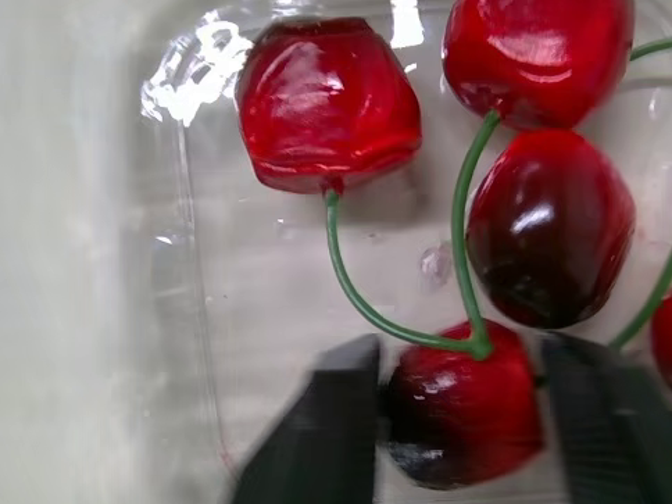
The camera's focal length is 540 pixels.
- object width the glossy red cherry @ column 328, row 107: 1.1 in
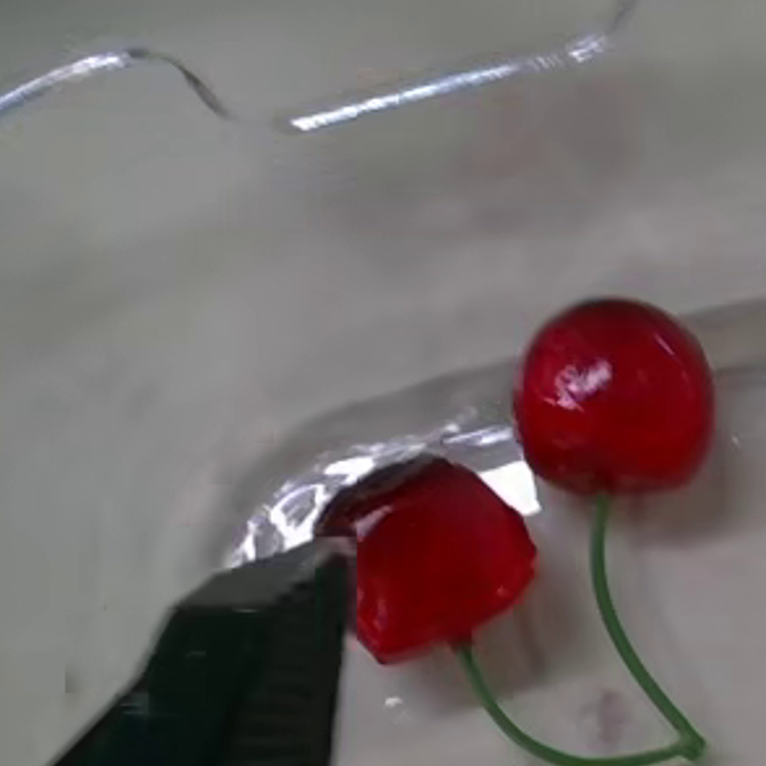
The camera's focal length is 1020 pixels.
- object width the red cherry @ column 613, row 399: 1.2 in
